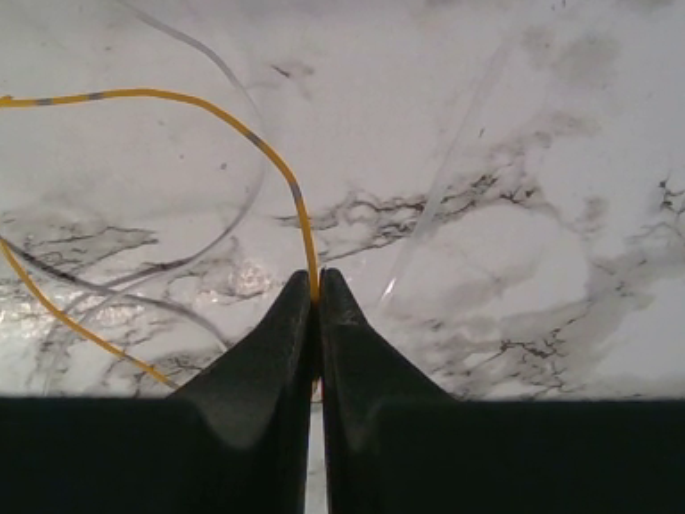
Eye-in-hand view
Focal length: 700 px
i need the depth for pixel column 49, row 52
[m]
0.187 m
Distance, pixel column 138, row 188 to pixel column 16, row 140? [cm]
3.7 cm
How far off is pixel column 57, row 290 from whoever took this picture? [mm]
217 mm
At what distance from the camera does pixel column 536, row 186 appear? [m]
0.266 m
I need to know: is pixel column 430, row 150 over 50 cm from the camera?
no
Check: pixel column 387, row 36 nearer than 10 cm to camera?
no
